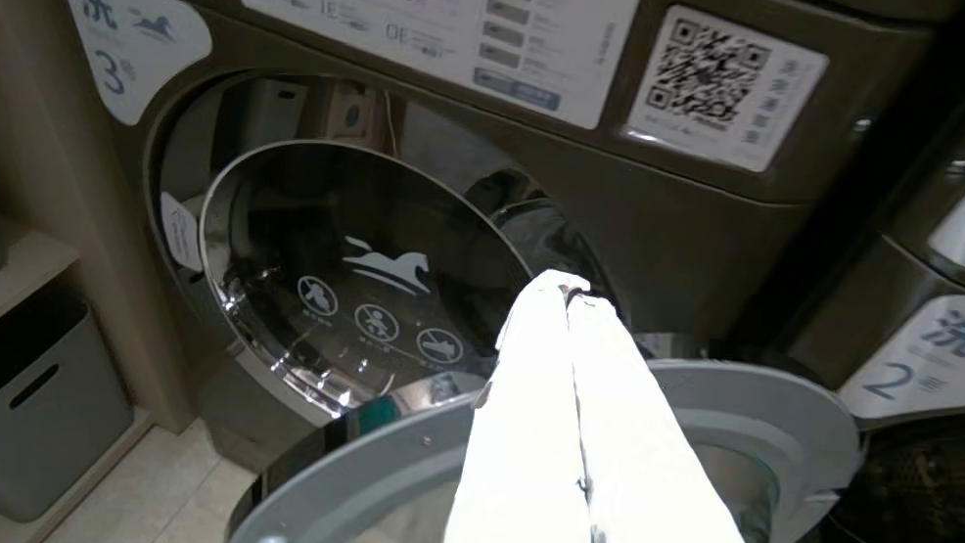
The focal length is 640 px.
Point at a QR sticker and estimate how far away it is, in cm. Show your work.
Location: (729, 80)
Opposite edges: (648, 68), (795, 119)
Size in the image = sqrt((795 - 648)^2 + (119 - 68)^2) = 156 px
True size ≈ 9.7 cm
Depth = focal length * true size / size in the image = 640 * 9.7 / 156 = 39.8 cm
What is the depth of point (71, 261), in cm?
85.8
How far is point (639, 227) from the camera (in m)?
0.50
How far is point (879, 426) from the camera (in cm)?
55.8
